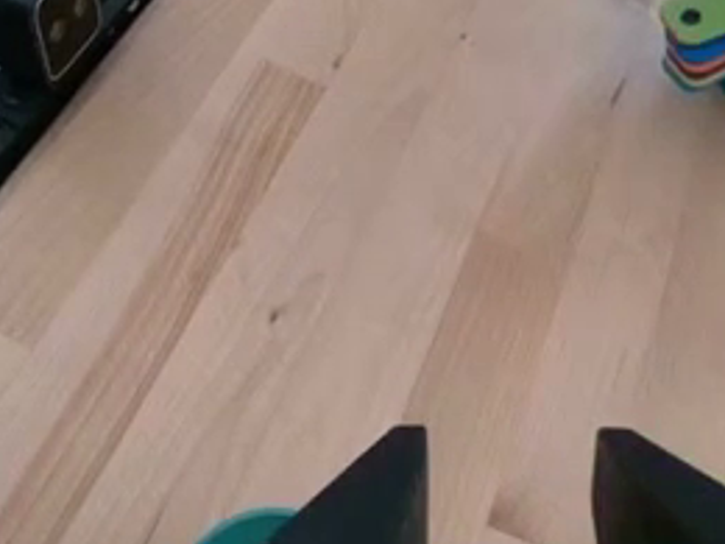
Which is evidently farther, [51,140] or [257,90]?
[257,90]

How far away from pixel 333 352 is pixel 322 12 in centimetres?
19.7

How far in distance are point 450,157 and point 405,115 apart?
0.105 feet

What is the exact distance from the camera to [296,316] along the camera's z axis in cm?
39.2

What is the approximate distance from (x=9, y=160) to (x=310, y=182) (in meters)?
0.13

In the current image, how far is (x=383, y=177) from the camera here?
438 mm

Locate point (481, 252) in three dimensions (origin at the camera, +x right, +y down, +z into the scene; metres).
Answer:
(0.056, -0.009, 0.426)

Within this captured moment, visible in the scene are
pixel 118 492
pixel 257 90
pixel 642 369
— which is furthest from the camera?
pixel 257 90

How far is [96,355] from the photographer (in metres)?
0.37

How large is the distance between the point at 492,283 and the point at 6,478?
0.22 meters

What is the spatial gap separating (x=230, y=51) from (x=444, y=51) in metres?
0.11

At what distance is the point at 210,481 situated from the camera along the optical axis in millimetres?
350

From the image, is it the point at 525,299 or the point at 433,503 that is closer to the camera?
the point at 433,503

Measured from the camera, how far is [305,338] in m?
0.39

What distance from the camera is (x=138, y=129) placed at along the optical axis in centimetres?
42.6

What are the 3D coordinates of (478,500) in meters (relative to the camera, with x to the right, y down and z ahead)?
(0.047, 0.093, 0.365)

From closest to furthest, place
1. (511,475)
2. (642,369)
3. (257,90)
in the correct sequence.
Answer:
1. (511,475)
2. (642,369)
3. (257,90)

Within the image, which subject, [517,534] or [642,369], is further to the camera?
[642,369]

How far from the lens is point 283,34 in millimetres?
472

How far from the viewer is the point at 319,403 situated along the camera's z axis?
0.37 m

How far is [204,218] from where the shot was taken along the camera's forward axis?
16.06 inches

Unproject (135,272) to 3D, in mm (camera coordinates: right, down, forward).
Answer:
(-95, 0, 389)

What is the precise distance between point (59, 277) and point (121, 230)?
0.03 m
